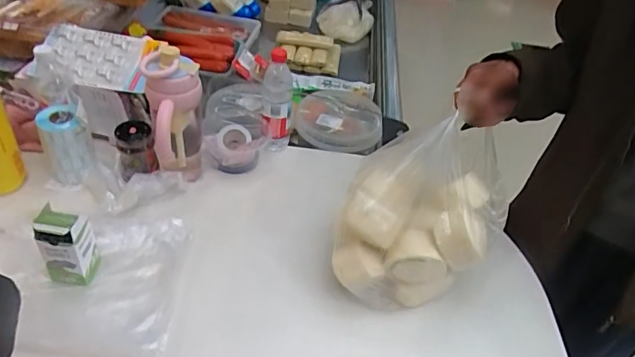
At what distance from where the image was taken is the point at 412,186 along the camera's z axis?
0.817 meters

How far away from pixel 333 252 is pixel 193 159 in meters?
0.361

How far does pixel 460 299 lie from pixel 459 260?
0.278ft

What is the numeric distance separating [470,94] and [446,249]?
24.8 cm

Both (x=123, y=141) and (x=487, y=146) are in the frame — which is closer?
(x=487, y=146)

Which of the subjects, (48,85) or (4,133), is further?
(48,85)

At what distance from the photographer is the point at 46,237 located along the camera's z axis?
0.735 metres

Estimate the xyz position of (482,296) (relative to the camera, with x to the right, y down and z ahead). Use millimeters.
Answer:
(262, 189, 798)

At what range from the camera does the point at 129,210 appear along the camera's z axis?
905mm

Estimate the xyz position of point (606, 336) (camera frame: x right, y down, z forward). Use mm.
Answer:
(568, 311, 985)

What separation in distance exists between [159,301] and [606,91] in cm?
82.2

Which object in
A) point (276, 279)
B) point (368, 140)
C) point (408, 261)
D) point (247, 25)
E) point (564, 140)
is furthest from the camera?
point (247, 25)

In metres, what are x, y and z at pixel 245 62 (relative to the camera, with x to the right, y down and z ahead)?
(-0.238, -0.383, 1.646)

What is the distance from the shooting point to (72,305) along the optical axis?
0.780 meters

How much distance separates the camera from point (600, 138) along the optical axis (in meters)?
0.902

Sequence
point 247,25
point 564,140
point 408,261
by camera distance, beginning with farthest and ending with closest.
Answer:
point 247,25
point 564,140
point 408,261

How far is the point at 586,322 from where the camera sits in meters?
1.012

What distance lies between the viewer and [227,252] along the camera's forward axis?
0.907 metres

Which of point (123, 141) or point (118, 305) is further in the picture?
point (123, 141)

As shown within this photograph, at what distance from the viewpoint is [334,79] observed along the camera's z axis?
1669 mm

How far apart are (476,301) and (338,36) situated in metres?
1.513

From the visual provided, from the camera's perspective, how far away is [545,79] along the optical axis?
794 millimetres

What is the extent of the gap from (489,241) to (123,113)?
2.412 feet
